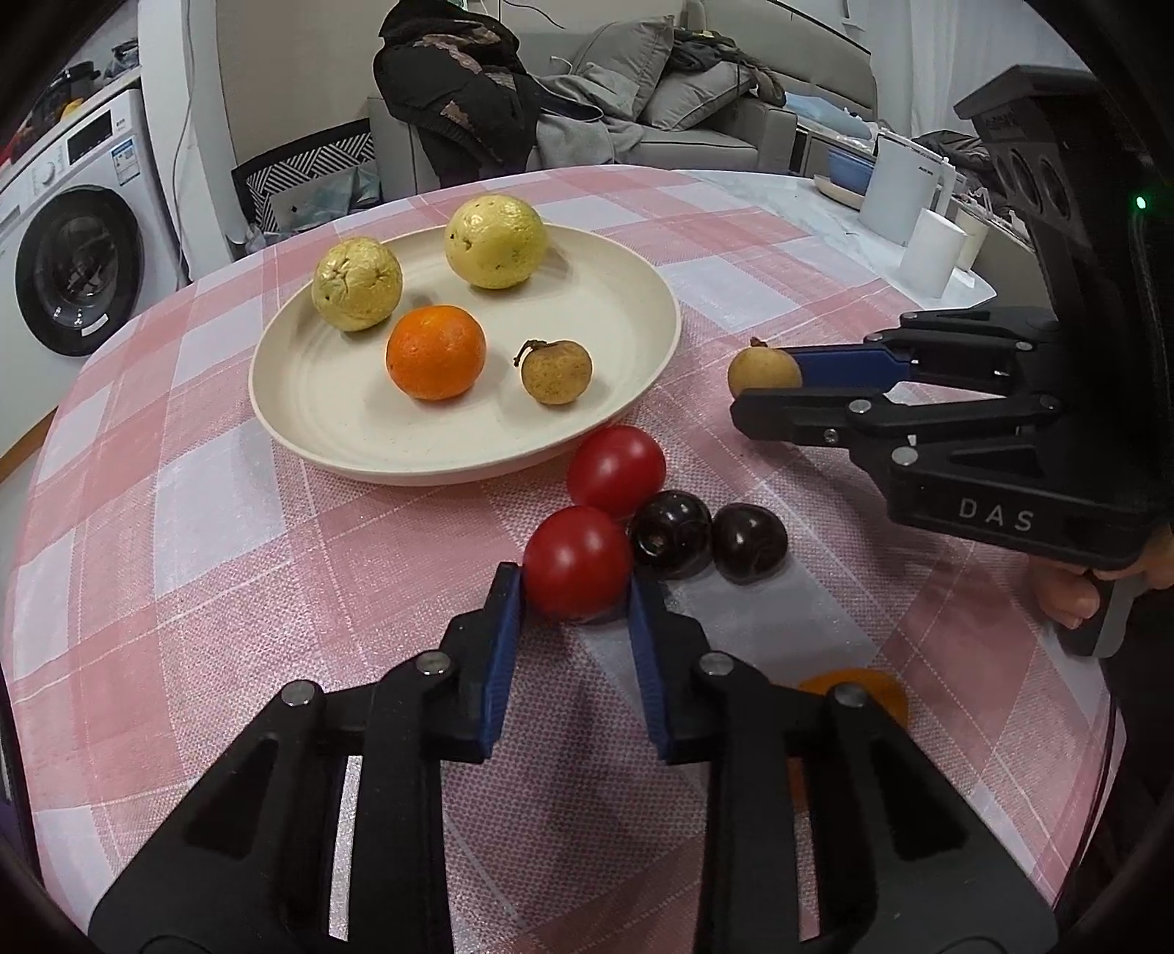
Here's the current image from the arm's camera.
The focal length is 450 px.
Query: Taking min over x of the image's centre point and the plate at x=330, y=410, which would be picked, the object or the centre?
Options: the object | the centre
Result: the object
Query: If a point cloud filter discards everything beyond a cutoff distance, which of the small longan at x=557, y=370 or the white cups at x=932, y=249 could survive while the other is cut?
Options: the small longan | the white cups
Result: the small longan
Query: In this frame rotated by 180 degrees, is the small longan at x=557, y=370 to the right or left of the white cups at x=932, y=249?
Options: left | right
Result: right
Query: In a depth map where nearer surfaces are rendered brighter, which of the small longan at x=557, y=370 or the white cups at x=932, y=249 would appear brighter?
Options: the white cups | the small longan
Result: the small longan
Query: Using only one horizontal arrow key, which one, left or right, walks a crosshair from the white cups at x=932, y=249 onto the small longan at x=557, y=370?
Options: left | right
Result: left
